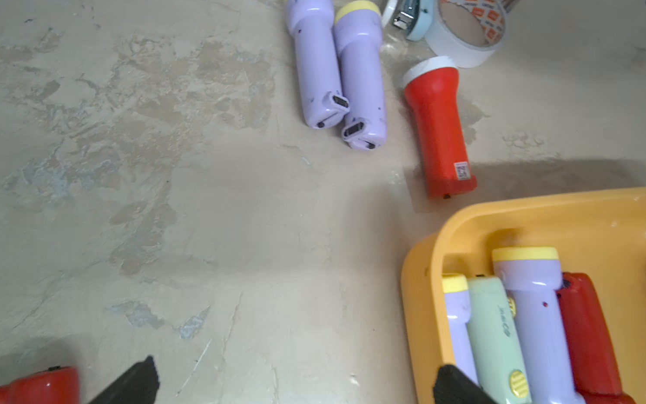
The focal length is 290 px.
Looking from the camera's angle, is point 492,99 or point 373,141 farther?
point 492,99

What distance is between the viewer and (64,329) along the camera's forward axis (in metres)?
0.188

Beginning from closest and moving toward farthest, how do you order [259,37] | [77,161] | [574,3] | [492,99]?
[77,161], [259,37], [492,99], [574,3]

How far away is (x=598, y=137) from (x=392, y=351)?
340 mm

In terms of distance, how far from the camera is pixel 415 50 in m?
0.336

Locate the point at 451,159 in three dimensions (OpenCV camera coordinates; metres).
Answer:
(0.114, -0.035, 0.274)

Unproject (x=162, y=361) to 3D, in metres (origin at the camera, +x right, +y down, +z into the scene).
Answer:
(-0.117, 0.109, 0.198)

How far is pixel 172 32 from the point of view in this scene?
0.887 ft

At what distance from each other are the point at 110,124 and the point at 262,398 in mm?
240

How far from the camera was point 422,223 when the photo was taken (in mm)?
281

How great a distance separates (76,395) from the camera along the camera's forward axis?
0.169m

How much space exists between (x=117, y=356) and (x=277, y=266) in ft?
0.422

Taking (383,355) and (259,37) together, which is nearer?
(383,355)

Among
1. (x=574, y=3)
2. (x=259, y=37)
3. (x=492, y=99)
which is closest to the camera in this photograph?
(x=259, y=37)

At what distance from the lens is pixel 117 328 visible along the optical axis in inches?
7.75

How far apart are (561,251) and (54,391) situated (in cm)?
42.7

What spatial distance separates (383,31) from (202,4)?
189 millimetres

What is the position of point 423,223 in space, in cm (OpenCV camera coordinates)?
(9.3, 1.9, 28.1)

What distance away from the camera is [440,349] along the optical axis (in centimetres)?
18.1

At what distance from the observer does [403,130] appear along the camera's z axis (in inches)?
11.98

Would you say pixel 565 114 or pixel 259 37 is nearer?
pixel 259 37

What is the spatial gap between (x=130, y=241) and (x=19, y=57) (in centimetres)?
17.8

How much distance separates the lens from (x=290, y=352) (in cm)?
22.2
